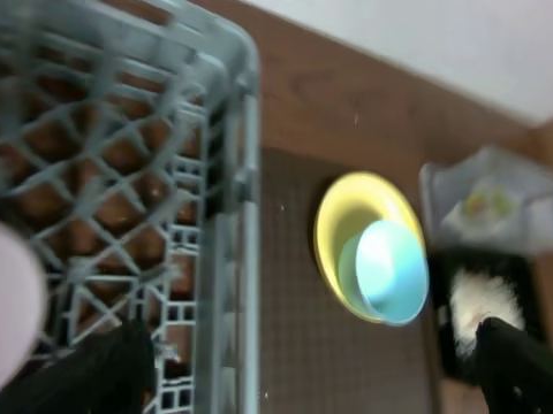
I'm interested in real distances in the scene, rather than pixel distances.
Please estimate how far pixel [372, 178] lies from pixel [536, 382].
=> 44.0 cm.
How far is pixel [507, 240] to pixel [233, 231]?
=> 53.5 cm.
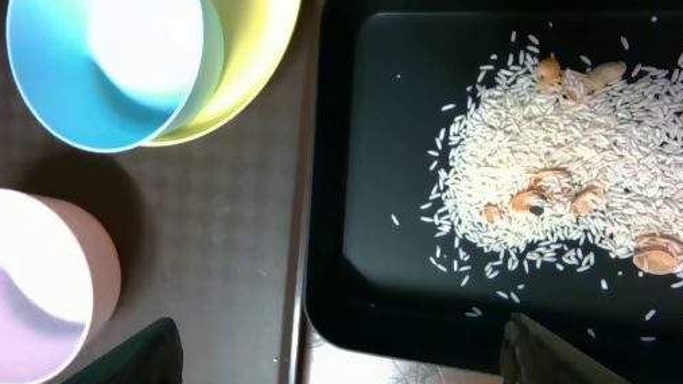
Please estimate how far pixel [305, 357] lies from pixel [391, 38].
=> 19.7 cm.
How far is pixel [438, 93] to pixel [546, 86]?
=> 5.3 cm.
